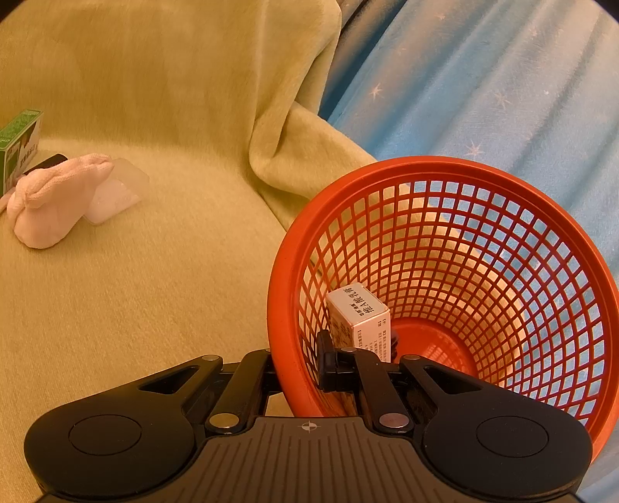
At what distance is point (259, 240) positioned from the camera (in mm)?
413

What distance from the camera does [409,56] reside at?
442 mm

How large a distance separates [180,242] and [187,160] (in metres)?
0.16

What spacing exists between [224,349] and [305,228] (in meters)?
0.19

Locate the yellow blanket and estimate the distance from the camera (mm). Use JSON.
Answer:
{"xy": [174, 96], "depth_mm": 360}

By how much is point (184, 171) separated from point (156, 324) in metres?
0.28

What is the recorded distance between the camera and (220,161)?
46.0cm

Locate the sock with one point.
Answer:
(53, 201)

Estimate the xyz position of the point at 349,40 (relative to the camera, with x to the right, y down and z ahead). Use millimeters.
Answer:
(98, -526, 488)

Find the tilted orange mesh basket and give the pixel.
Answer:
(444, 170)

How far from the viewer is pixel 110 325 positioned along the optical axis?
0.726 ft

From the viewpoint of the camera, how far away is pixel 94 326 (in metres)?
0.21

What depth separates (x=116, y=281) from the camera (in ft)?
0.85

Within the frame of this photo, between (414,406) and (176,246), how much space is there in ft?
1.17

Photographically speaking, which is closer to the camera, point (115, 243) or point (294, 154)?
point (115, 243)

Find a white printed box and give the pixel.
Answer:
(357, 313)

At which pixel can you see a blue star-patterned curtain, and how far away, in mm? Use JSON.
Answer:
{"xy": [483, 77], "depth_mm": 337}

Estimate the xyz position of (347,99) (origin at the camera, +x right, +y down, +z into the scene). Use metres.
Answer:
(0.093, -0.396, 0.563)

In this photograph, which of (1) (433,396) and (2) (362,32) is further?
(2) (362,32)

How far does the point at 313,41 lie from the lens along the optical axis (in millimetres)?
378

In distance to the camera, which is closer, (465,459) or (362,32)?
(465,459)

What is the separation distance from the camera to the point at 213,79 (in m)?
0.38
